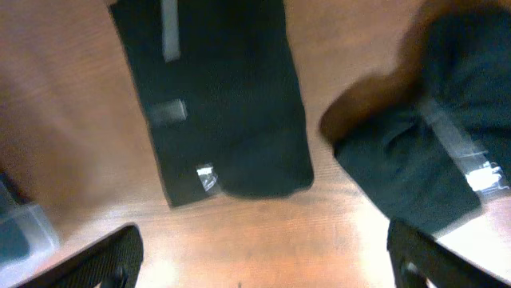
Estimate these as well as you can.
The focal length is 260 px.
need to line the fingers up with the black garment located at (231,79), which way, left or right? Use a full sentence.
Compared with the jaws, the black garment located at (231,79) is off to the left.

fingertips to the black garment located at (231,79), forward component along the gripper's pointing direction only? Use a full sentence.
Along the tool axis, the black garment located at (231,79) sits beyond the tool tip by 136 millimetres.

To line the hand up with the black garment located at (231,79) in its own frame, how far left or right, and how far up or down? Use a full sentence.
Aligning the claw with the black garment located at (231,79) in the end effector's frame takes 18 millimetres left and 31 millimetres up.

